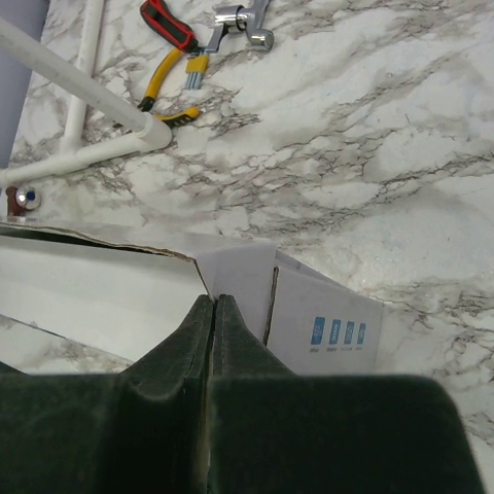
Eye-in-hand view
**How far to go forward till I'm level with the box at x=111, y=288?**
50 mm

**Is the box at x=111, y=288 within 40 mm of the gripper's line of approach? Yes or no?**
no

